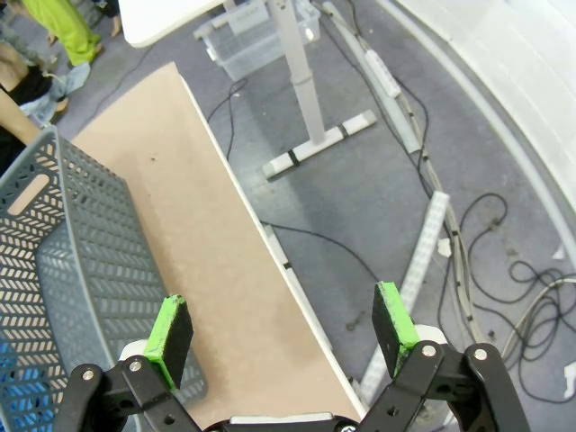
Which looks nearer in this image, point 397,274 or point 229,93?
point 397,274

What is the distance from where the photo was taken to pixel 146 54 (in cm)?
166.0

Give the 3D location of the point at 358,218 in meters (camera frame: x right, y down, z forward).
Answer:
(0.262, -0.027, 1.196)

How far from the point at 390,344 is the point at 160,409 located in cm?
7.7

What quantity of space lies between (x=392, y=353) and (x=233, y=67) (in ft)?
4.90

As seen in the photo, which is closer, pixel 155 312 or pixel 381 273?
pixel 155 312

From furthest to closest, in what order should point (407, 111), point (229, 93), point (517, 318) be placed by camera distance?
point (229, 93), point (407, 111), point (517, 318)

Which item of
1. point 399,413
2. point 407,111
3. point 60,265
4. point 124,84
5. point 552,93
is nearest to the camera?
point 399,413

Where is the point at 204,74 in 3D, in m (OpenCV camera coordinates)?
(-0.425, -0.772, 1.509)

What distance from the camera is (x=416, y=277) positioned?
1.08m

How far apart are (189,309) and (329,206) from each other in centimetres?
96.8

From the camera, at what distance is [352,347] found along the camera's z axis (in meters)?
1.10

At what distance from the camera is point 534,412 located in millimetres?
868

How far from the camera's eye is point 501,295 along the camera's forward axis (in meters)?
1.02

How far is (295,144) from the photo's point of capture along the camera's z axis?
1313 mm

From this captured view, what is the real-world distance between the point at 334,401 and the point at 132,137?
1.242 feet

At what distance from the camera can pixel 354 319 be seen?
112.3cm

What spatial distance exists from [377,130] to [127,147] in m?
1.08

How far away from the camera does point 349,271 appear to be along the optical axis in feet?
3.81

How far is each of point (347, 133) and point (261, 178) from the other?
1.286 ft

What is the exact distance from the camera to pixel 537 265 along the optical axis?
100.1 centimetres

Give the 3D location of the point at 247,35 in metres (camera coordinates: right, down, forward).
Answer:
(-0.212, -1.003, 1.516)
